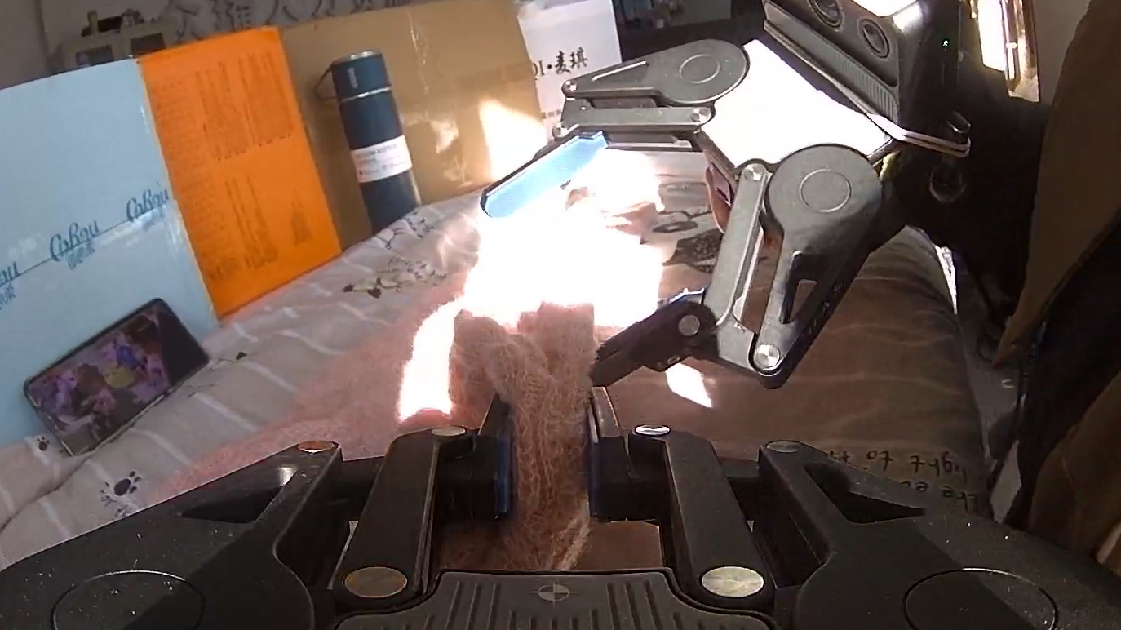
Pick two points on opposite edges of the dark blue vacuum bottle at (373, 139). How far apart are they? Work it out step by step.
Actual size ≈ 5.9 cm
Endpoints: (350, 146), (402, 132)
Size in pixels = √((402 − 350)² + (146 − 132)²) = 54 px
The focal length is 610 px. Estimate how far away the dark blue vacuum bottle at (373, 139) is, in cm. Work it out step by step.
Distance from the camera = focal length × actual size ÷ size in pixels = 610 × 5.9 ÷ 54 = 66.6 cm
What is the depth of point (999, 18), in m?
2.777
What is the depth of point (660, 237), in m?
0.449
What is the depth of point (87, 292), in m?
0.362
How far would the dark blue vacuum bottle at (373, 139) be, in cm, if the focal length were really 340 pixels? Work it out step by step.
Distance from the camera = focal length × actual size ÷ size in pixels = 340 × 5.9 ÷ 54 = 37.1 cm
